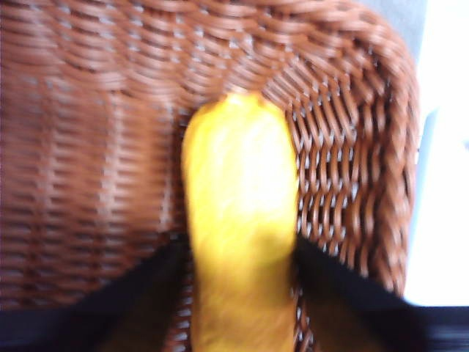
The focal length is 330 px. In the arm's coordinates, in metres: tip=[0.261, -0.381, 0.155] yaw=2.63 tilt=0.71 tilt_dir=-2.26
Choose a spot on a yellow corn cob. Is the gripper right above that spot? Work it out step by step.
Yellow corn cob: at (241, 213)
Going straight down, the gripper lands at: (239, 243)
Error right in the picture ≈ -0.003 m
Error up in the picture ≈ 0.007 m
Picture right, in the arm's axes = (cos(yaw), sin(yaw)) = (cos(2.63), sin(2.63)) = (-0.872, 0.490)
Picture up, in the arm's axes = (-sin(yaw), cos(yaw)) = (-0.490, -0.872)
Move = error right × picture right + error up × picture up = -0.003 × (-0.872, 0.490) + 0.007 × (-0.490, -0.872) = (-0.001, -0.008) m
Goal = tip + move = (0.261, -0.381) + (-0.001, -0.008) = (0.260, -0.389) m
Distance to move = √((-0.001)² + (-0.008)²) = 0.008 m
Lined up (within 0.02 m)? 0.008 < 0.02, so yes
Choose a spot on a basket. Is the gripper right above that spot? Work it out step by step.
Basket: at (89, 147)
Going straight down, the gripper lands at: (239, 243)
Error right in the picture ≈ -0.062 m
Error up in the picture ≈ 0.039 m
Picture right, in the arm's axes = (cos(yaw), sin(yaw)) = (cos(2.63), sin(2.63)) = (-0.872, 0.490)
Picture up, in the arm's axes = (-sin(yaw), cos(yaw)) = (-0.490, -0.872)
Move = error right × picture right + error up × picture up = -0.062 × (-0.872, 0.490) + 0.039 × (-0.490, -0.872) = (0.035, -0.064) m
Goal = tip + move = (0.261, -0.381) + (0.035, -0.064) = (0.296, -0.445) m
Distance to move = √(0.035² + (-0.064)²) = 0.073 m
Lined up (within 0.02 m)? 0.073 ≥ 0.02, so no
